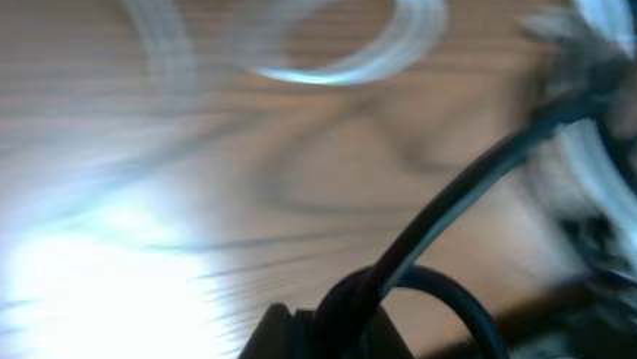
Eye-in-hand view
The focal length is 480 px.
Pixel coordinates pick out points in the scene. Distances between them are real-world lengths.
Between the spot at (123,132) and the spot at (390,195), the distance is 17 centimeters.
Looking through the camera, the spot at (104,97) is about 22 centimeters away.
From the look of it, the spot at (123,132) is 23 centimeters from the camera.
From the lens, the spot at (227,257) is about 27 centimeters away.
The spot at (138,314) is at a depth of 25 centimeters.
In this photo, of the spot at (390,195) and the spot at (19,123), the one closer to the camera is the spot at (19,123).
The segment joining the spot at (227,257) and the spot at (104,97) has a length of 11 centimeters.
The range from the camera to the spot at (174,116) is 24 centimeters.
